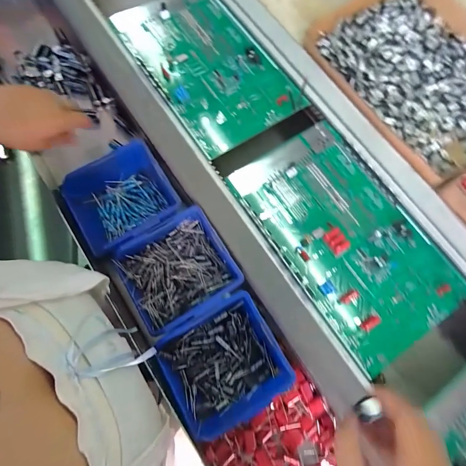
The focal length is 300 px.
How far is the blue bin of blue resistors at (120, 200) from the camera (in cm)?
41.8
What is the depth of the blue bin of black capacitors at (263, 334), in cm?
35.4
